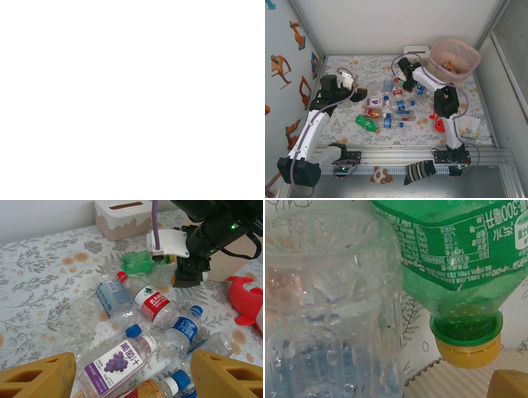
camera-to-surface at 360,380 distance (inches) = 5.2
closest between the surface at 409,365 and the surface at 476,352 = surface at 476,352
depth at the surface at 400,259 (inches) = 5.1
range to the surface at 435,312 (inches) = 6.2
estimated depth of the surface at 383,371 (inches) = 5.6
